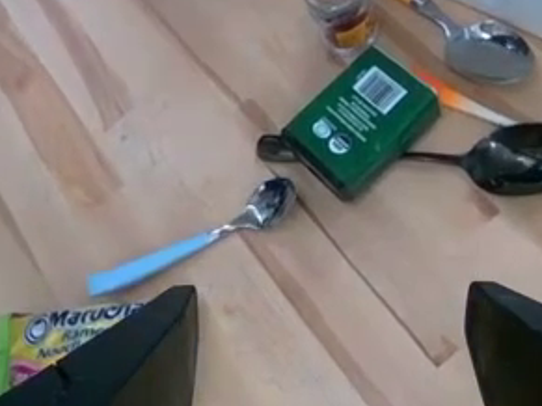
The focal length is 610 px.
**In this image, which is closer: the spot at 298,148 or the spot at 95,159?**
The spot at 298,148 is closer.

**The spot at 379,293 is further than the spot at 481,326 by how much? A rough figure will do.**
Roughly 25 cm farther from the camera.

**How far from the spot at 380,97 is the spot at 481,326? A rough figure will do.**
That's roughly 27 cm.

**Camera-to-spot at 513,81 range? A rough figure will do.**
Maybe 35 cm.

**i need the depth for the spot at 202,285
A rough figure will do.**
Approximately 40 cm.

